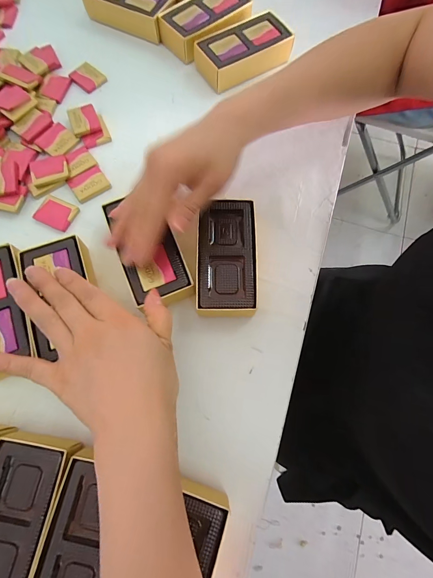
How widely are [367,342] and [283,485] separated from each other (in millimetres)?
285

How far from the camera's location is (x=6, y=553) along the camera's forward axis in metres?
0.205

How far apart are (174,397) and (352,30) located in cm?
36.9

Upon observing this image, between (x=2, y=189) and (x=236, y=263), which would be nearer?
(x=236, y=263)

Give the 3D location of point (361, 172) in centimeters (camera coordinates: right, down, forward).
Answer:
(59.4, -47.7, 118.5)

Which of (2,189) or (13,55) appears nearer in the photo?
(2,189)

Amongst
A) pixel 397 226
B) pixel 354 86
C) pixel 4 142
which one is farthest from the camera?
pixel 397 226

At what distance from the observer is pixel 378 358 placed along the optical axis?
0.332 meters

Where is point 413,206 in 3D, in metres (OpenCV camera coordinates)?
(0.785, -0.328, 1.152)

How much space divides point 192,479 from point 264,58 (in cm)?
47.5

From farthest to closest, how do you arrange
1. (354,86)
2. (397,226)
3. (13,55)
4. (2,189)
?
1. (397,226)
2. (13,55)
3. (2,189)
4. (354,86)

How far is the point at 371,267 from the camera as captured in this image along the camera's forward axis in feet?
1.683

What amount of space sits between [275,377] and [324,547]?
894 mm

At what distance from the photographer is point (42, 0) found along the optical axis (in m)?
0.424

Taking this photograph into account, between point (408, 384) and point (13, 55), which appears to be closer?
point (408, 384)

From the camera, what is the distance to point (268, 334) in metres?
0.282

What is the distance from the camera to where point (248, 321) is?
285 millimetres

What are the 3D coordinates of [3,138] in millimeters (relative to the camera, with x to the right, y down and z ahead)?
(-250, -176, 342)

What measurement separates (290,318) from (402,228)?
1073mm

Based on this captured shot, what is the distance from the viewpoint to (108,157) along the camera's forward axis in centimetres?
34.2

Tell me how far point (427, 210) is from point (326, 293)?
1019 millimetres

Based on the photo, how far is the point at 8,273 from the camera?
26.7 cm

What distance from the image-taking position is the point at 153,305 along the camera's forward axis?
0.242 metres
